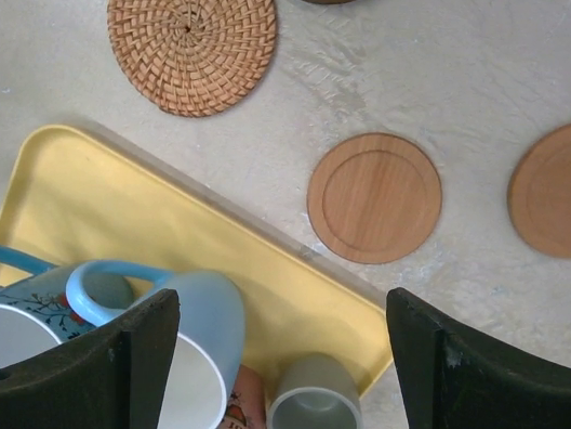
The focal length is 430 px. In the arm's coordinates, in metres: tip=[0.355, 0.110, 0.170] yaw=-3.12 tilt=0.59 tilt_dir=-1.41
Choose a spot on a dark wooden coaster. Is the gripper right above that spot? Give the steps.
Dark wooden coaster: at (375, 185)
Spot straight below the gripper: (305, 203)
Error right in the picture: about 0.047 m
Error up in the picture: about 0.014 m
Picture right, in the arm's axes = (cos(yaw), sin(yaw)) = (cos(-3.12), sin(-3.12)) = (-1.000, -0.022)
Picture up, in the arm's axes = (-sin(yaw), cos(yaw)) = (0.022, -1.000)
Move = error right * picture right + error up * picture up = 0.047 * (-1.000, -0.022) + 0.014 * (0.022, -1.000) = (-0.047, -0.015) m
Goal = tip + move = (0.355, 0.110) + (-0.047, -0.015) = (0.308, 0.095) m
Distance to move = sqrt((-0.047)^2 + (-0.015)^2) = 0.049 m
Lined up (within 0.02 m)? 0.049 >= 0.02, so no
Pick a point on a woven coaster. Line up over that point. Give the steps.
Woven coaster: at (193, 44)
Spot straight below the gripper: (305, 203)
Error right in the picture: about -0.072 m
Error up in the picture: about 0.103 m
Picture right, in the arm's axes = (cos(yaw), sin(yaw)) = (cos(-3.12), sin(-3.12)) = (-1.000, -0.022)
Picture up, in the arm's axes = (-sin(yaw), cos(yaw)) = (0.022, -1.000)
Move = error right * picture right + error up * picture up = -0.072 * (-1.000, -0.022) + 0.103 * (0.022, -1.000) = (0.074, -0.101) m
Goal = tip + move = (0.355, 0.110) + (0.074, -0.101) = (0.429, 0.009) m
Distance to move = sqrt(0.074^2 + (-0.101)^2) = 0.125 m
Already lined up (within 0.02 m)? 0.125 >= 0.02, so no
